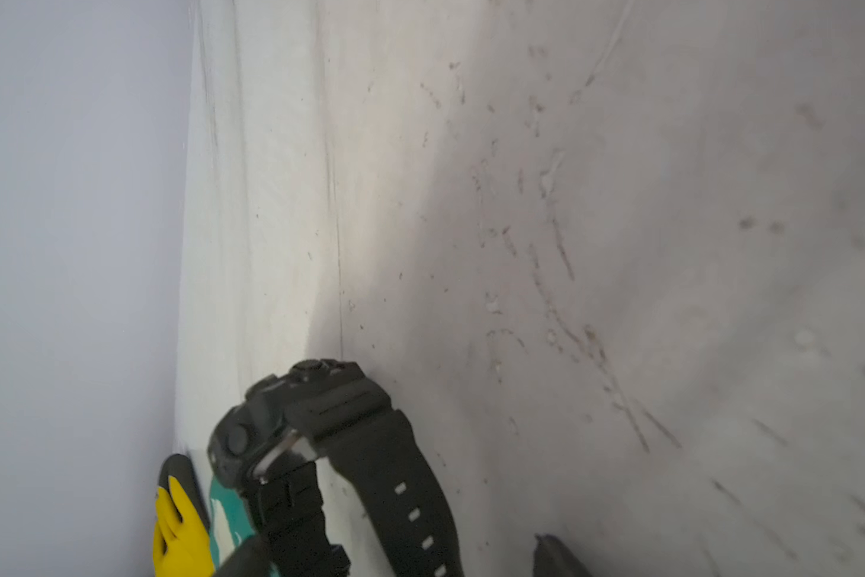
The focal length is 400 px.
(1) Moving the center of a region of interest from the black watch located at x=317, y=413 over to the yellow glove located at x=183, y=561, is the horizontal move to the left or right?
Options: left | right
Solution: left
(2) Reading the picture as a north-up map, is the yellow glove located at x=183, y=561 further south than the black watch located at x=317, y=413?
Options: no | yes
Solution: yes
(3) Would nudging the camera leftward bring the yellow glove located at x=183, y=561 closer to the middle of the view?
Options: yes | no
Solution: yes
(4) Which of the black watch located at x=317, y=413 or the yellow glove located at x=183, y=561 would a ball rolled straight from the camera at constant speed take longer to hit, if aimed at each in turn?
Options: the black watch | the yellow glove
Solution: the yellow glove
